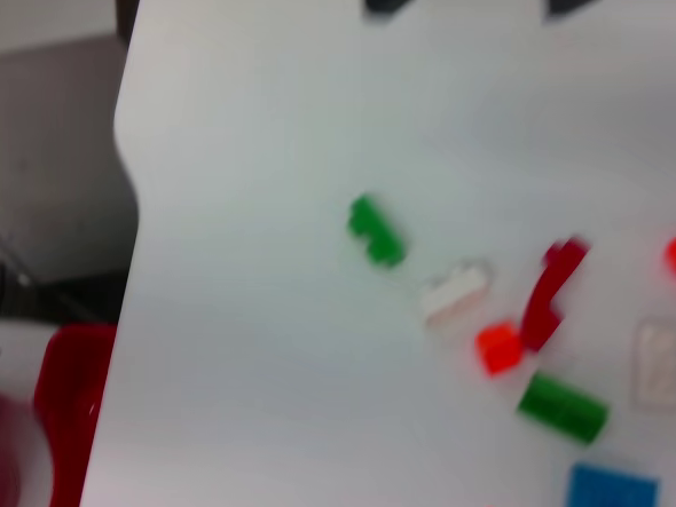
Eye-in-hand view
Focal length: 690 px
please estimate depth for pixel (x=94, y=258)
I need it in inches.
Approx. 39.9 in
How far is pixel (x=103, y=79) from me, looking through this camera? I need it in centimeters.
Approx. 65.2 cm
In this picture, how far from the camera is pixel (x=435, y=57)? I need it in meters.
Approx. 0.346 m
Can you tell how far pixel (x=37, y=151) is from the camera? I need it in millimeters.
Approx. 755 mm
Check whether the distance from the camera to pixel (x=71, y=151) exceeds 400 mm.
Yes
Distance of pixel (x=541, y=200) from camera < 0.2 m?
No
